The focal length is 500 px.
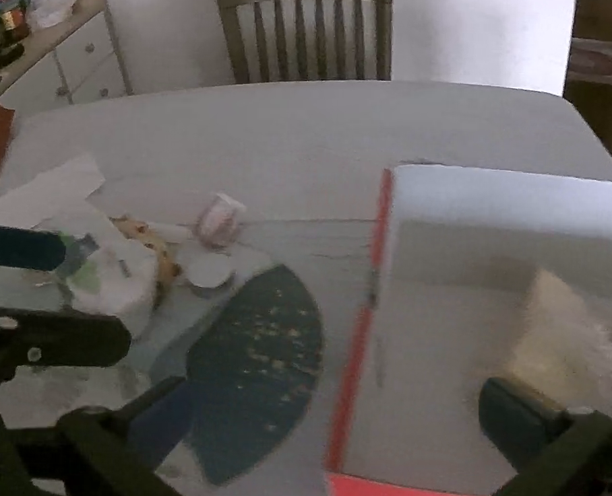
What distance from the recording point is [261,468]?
0.29 metres

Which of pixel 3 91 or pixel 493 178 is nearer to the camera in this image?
pixel 493 178

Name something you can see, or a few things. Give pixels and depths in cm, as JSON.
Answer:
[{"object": "red-and-white cardboard box", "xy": [586, 204], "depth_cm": 29.8}, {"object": "dark blue fan-shaped mat", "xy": [255, 346], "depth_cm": 36.2}]

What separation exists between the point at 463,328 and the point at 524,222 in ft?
0.29

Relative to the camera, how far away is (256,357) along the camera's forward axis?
1.161ft

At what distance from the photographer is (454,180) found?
0.31 metres

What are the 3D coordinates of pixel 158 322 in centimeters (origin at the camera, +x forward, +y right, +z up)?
(38.8, -11.9, -5.9)

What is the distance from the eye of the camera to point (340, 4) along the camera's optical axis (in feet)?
3.79

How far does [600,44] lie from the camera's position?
2.48 m

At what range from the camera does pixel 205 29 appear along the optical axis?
1273 millimetres

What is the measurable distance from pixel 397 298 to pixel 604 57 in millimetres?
2822

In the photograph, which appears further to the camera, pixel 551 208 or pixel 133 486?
pixel 551 208

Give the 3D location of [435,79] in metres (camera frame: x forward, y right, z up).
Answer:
(1.315, 0.356, 0.476)

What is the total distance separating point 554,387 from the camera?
249 mm

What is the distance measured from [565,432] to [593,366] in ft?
0.66

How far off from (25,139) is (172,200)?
0.36 metres

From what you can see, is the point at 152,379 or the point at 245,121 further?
the point at 245,121

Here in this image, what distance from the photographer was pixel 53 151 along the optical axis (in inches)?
24.75
